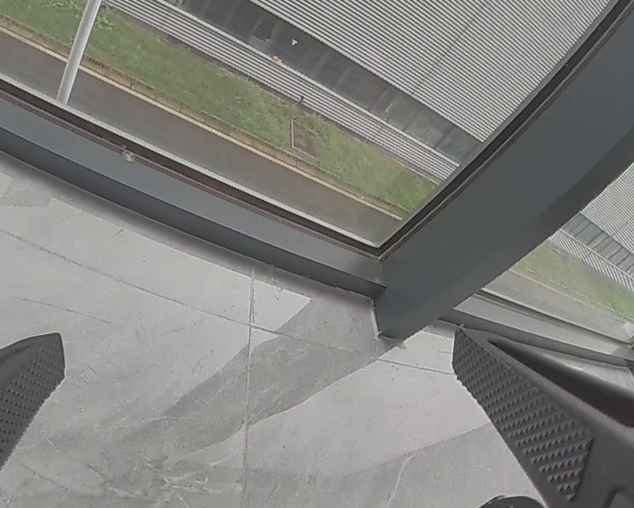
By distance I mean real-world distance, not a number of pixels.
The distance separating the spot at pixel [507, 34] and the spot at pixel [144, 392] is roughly 65.7 centimeters.
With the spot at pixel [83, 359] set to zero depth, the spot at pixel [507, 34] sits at 7.3 centimeters.
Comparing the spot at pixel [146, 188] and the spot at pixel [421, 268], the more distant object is the spot at pixel [421, 268].
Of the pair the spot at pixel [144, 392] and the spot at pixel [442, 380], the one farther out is the spot at pixel [442, 380].
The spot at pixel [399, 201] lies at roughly 71.7 centimeters from the camera.
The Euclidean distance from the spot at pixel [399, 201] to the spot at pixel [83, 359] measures 54.4 centimeters.
